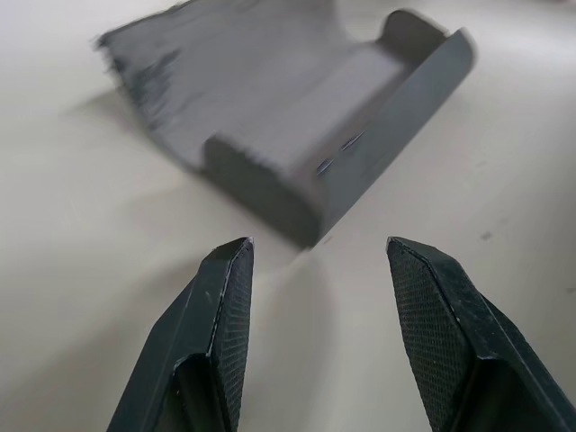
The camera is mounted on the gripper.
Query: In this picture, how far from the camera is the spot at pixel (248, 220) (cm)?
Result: approximately 13.8 centimeters
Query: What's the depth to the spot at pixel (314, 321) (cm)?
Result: approximately 11.4 centimeters
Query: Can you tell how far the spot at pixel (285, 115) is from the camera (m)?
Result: approximately 0.176 meters
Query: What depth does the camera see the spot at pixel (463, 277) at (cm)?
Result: approximately 7.3 centimeters
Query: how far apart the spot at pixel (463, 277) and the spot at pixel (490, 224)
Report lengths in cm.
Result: approximately 9.1 centimeters
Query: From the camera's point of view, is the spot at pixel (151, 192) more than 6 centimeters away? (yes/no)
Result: yes
